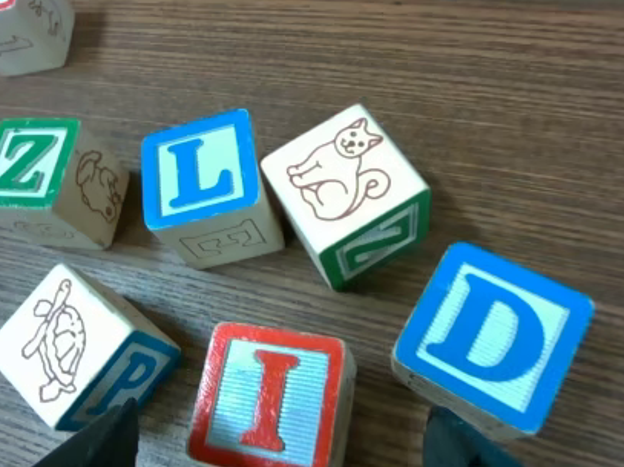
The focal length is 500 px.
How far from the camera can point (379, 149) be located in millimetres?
122

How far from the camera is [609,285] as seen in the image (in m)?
0.13

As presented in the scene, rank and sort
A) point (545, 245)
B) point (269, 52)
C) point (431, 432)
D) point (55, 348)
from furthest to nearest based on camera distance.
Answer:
point (269, 52) → point (545, 245) → point (55, 348) → point (431, 432)

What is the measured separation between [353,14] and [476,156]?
7.2 centimetres

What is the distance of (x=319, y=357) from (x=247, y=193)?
0.04 m

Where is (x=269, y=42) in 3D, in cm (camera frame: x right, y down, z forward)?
(-1.6, -7.0, 18.3)

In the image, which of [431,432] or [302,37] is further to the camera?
[302,37]

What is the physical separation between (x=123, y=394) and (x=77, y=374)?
1.8 cm

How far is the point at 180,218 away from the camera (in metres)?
0.12

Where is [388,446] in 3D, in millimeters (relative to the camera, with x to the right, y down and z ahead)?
(19, 53, 123)

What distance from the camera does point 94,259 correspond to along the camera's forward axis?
0.16 metres

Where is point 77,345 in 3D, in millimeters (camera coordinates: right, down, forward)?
(-56, 27, 115)

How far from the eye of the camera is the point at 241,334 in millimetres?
109

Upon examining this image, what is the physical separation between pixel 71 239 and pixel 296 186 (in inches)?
3.14

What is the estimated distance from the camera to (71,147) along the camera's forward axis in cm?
13.9

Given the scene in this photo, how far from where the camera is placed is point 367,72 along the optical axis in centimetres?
17.0

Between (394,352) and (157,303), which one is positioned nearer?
(394,352)

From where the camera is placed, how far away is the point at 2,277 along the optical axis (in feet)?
0.53

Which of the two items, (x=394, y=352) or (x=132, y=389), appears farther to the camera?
(x=132, y=389)

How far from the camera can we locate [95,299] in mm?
118

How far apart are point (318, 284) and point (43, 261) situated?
0.307ft

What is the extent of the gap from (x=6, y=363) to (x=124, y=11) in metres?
0.15

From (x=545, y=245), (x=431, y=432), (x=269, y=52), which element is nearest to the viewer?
(x=431, y=432)
